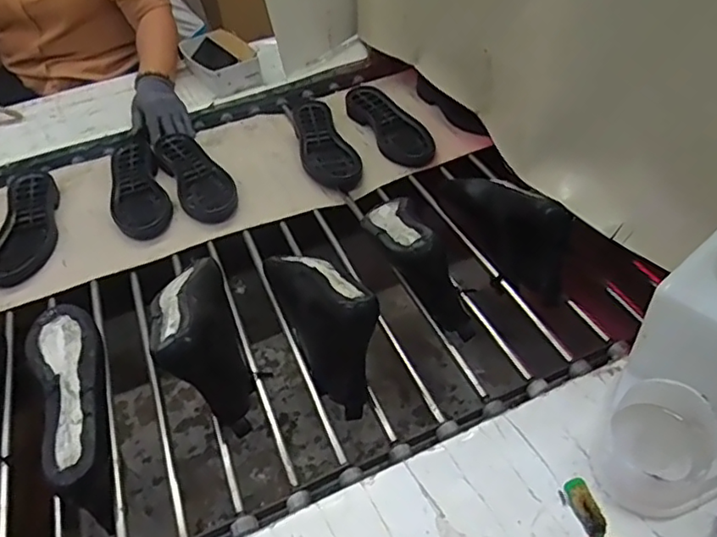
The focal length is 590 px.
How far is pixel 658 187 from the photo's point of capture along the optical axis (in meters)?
0.78

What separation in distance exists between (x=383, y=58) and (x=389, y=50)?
6.8 cm

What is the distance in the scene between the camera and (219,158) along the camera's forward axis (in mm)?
1100

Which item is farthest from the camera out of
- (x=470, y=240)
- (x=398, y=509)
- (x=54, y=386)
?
(x=470, y=240)

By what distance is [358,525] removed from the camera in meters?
0.53

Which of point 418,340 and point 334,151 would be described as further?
point 334,151

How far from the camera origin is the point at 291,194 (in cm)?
95.7

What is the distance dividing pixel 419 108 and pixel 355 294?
57.9cm

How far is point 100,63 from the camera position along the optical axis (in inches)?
51.44

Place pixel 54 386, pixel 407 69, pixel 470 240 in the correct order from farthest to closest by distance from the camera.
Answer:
1. pixel 407 69
2. pixel 470 240
3. pixel 54 386

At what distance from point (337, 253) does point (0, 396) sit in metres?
0.47

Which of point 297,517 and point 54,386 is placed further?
point 54,386

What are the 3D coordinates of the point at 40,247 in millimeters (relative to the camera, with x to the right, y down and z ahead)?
(-493, -32, 910)

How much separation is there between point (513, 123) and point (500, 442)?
1.464ft

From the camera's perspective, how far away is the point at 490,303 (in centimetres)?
86.7

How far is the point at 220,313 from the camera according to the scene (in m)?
0.71

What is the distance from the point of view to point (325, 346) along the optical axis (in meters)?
0.69

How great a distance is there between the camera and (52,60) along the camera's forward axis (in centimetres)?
128.1

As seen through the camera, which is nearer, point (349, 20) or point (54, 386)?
point (54, 386)

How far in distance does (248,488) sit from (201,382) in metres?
0.22

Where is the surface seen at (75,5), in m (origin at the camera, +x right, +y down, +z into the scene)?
(-0.596, -0.554, 1.235)

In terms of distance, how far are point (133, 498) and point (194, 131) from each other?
676 millimetres

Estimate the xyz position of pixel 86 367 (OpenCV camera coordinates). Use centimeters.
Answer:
(-30.4, 11.0, 65.6)
